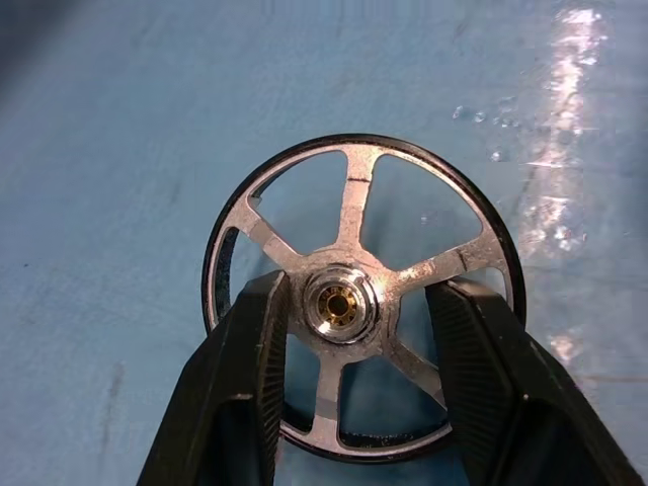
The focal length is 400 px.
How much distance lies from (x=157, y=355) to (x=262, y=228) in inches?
2.84

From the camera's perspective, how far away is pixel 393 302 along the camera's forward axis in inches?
3.83

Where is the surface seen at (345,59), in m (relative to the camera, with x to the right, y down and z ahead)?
(0.009, -0.088, 0.185)

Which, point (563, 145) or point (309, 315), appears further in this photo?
point (563, 145)

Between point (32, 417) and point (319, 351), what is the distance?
0.123 metres

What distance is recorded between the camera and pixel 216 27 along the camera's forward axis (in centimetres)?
22.7

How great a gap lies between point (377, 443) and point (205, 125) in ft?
0.527

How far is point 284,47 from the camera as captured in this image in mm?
201

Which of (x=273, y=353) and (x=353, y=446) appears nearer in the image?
(x=273, y=353)

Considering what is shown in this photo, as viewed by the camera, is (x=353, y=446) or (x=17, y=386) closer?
(x=353, y=446)

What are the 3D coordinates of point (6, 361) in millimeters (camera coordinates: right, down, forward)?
(-132, 47, 163)

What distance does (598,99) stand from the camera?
0.141 m

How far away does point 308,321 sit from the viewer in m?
0.102

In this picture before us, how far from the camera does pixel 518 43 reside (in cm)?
16.2

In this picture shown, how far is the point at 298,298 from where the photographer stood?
0.334ft

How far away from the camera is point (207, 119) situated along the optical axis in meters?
0.193

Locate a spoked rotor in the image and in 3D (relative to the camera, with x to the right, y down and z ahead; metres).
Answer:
(354, 305), at (0.007, 0.014, 0.099)

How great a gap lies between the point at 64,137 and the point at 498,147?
0.227 m
